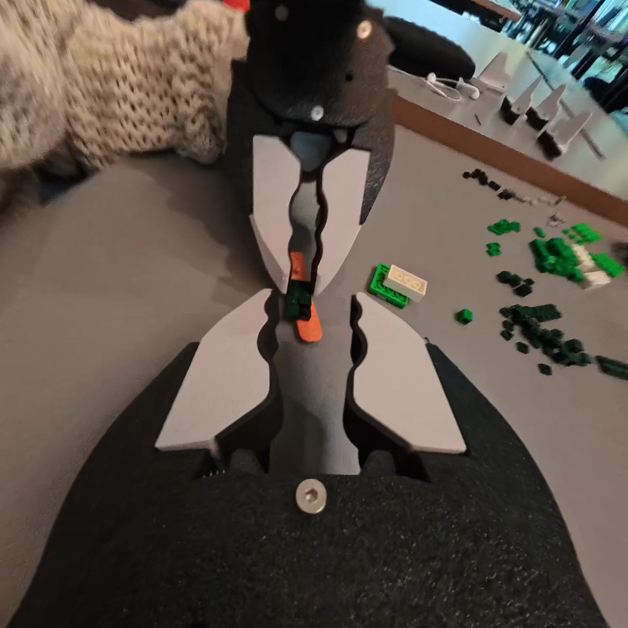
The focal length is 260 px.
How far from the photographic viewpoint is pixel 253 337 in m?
0.093

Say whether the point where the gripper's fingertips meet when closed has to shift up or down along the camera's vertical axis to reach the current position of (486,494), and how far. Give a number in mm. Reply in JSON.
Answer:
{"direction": "down", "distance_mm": 46}

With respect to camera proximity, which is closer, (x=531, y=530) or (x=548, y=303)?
(x=531, y=530)

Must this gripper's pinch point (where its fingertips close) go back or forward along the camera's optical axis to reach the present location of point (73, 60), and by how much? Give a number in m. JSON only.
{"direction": "forward", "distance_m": 0.055}

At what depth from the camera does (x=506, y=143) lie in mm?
392

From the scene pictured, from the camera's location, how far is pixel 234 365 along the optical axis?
0.271ft

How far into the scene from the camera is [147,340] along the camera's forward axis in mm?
152

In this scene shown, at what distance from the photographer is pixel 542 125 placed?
459 mm

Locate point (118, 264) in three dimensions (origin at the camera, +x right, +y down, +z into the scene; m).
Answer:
(-0.127, -0.032, 0.172)

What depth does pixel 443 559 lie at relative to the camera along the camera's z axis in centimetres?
4.2

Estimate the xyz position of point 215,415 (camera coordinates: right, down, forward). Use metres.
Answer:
(-0.025, 0.026, 0.068)

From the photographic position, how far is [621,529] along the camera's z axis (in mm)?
167

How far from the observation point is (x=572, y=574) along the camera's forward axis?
4.4 centimetres

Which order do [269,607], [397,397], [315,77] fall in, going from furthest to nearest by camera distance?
1. [315,77]
2. [397,397]
3. [269,607]

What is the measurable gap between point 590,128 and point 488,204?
529 millimetres

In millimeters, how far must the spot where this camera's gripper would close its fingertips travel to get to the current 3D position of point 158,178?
183

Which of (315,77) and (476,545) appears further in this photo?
(315,77)

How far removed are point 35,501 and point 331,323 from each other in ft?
0.548

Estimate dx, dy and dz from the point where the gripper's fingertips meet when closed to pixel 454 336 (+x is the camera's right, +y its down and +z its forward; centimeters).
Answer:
(11.3, 2.8, 7.0)

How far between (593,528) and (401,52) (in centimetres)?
62.7

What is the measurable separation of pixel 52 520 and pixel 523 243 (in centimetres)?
44.5

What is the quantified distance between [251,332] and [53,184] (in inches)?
12.06

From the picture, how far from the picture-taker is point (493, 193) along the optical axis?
363 mm

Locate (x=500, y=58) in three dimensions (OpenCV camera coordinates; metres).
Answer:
(0.332, -0.455, 0.469)

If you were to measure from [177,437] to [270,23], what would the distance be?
0.178 m

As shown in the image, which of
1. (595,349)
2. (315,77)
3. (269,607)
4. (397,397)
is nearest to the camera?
(269,607)

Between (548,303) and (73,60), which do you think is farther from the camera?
(548,303)
